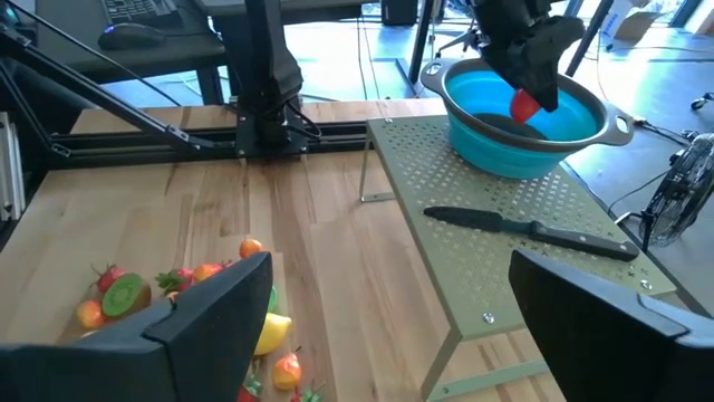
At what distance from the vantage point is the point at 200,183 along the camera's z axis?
600mm

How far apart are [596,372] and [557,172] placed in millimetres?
435

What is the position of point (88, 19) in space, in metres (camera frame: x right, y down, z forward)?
(-0.649, -0.426, 0.837)

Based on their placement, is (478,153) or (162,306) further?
(478,153)

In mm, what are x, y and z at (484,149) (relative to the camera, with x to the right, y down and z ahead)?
(133, -57, 398)

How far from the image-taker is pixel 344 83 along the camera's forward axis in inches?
104.59

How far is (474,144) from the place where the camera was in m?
0.408

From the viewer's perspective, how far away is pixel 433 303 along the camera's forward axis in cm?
48.3

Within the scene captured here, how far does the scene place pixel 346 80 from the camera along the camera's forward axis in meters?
2.687

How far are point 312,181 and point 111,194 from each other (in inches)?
12.55

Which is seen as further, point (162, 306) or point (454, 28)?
point (454, 28)

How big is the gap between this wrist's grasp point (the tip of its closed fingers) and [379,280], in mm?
402

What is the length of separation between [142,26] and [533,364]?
976 mm

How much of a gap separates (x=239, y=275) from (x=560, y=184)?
44.5 centimetres

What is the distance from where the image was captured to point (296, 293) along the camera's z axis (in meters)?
0.472

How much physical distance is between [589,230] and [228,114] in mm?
673

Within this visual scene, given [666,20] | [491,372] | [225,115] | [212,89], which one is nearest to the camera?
[491,372]

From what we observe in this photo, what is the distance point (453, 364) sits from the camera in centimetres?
42.7

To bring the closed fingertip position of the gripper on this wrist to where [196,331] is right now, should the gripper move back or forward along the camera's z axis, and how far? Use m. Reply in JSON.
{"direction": "back", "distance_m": 0.044}

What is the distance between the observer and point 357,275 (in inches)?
19.77

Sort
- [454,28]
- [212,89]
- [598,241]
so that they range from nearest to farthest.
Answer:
[598,241] < [212,89] < [454,28]

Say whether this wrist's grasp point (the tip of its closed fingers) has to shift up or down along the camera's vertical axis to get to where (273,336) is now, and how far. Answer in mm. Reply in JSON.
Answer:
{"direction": "down", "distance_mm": 132}

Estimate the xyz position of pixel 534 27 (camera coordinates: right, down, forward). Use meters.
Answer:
(0.160, -0.162, 0.335)

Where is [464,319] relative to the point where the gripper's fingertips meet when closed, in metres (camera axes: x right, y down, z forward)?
(0.074, 0.081, 0.192)

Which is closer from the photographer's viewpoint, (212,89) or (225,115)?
(225,115)

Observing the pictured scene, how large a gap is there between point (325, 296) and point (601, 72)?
3.778 m

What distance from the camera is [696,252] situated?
6.035 ft
